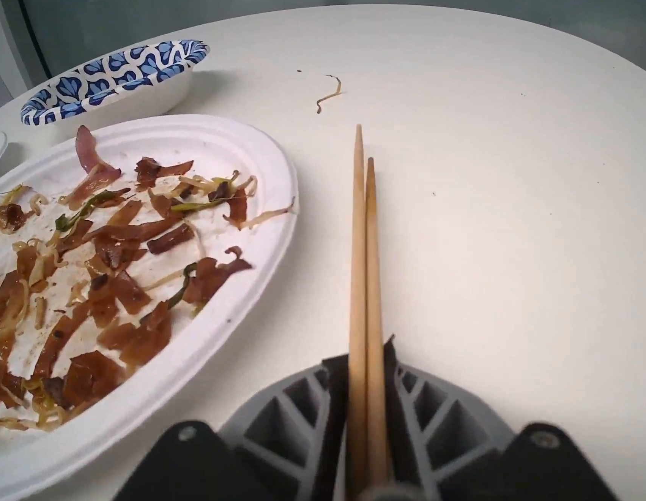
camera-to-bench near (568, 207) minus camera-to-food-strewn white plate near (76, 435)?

~6.9 cm

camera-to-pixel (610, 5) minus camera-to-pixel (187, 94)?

~21.4 cm

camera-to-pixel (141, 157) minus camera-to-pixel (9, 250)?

~5.0 cm

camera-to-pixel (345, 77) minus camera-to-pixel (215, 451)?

~26.8 cm

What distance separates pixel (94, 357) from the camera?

~13.4 cm

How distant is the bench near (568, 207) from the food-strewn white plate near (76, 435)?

~21.5 cm

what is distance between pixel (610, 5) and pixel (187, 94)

~76.9 cm

